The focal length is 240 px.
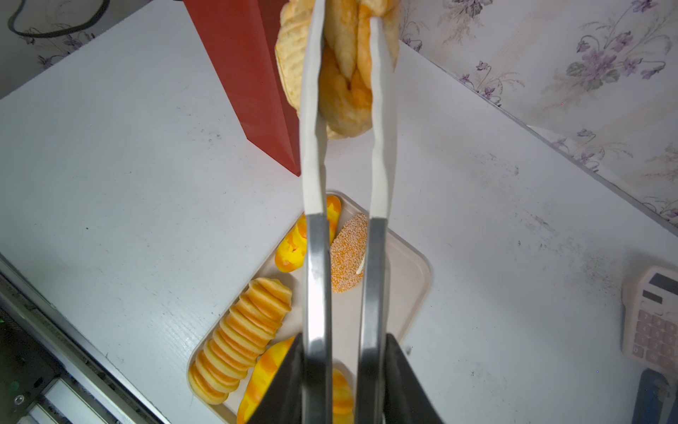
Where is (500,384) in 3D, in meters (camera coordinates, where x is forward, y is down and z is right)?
(0.345, 0.235, 0.232)

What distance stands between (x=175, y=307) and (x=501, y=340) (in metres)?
0.479

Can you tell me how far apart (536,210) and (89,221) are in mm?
730

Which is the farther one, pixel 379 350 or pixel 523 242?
pixel 523 242

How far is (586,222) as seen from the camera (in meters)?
0.440

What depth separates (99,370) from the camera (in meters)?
0.312

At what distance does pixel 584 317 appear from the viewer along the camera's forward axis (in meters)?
0.387

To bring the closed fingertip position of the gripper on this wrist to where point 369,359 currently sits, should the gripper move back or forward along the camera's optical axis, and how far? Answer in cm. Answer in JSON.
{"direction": "back", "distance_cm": 1.9}

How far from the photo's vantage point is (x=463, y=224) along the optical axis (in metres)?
0.409

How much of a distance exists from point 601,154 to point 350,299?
0.582 meters

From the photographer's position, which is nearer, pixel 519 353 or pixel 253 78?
pixel 253 78

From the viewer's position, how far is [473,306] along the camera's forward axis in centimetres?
37.2

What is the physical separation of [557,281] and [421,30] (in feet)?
1.704

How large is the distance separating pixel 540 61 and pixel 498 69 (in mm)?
67

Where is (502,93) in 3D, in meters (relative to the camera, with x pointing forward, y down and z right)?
(0.506, -0.233, 0.344)

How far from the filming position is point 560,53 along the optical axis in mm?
413

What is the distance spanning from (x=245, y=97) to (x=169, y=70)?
25.7cm

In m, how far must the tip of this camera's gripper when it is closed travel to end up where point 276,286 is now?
0.242

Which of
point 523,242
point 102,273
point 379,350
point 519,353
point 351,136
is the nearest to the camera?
point 379,350

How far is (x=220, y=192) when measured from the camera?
1.237 ft

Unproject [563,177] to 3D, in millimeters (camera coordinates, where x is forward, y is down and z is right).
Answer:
(466, -60, 438)

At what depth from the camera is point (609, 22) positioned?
0.358 m

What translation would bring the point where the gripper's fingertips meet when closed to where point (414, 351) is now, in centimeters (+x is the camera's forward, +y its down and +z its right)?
(24.9, 13.8, 10.6)

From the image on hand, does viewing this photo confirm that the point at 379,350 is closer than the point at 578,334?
Yes

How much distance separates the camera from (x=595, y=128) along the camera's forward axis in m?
0.458

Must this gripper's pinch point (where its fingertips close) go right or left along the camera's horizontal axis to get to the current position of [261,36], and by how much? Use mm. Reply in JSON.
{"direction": "left", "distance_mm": 68}

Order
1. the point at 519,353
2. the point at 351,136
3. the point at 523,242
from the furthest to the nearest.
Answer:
the point at 523,242
the point at 519,353
the point at 351,136
